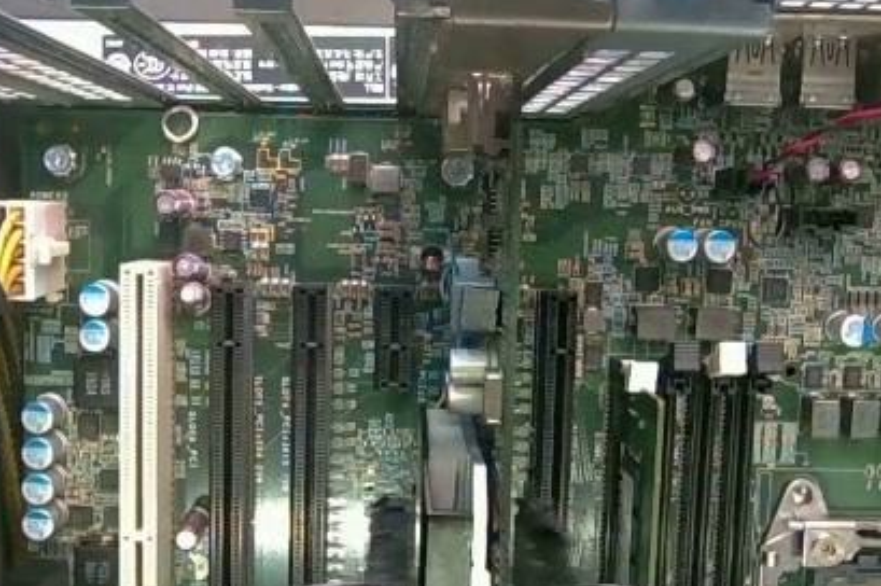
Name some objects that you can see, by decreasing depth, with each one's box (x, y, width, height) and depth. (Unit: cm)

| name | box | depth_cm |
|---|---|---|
| black RAM slot | [532, 291, 45, 235] | 21.5 |
| cylindrical capacitor | [174, 496, 35, 56] | 21.4 |
| cylindrical capacitor | [22, 500, 45, 43] | 21.0 |
| cylindrical capacitor | [19, 392, 50, 43] | 20.9 |
| cylindrical capacitor | [19, 431, 48, 41] | 20.9 |
| cylindrical capacitor | [655, 228, 43, 35] | 20.9 |
| cylindrical capacitor | [78, 280, 40, 39] | 20.9 |

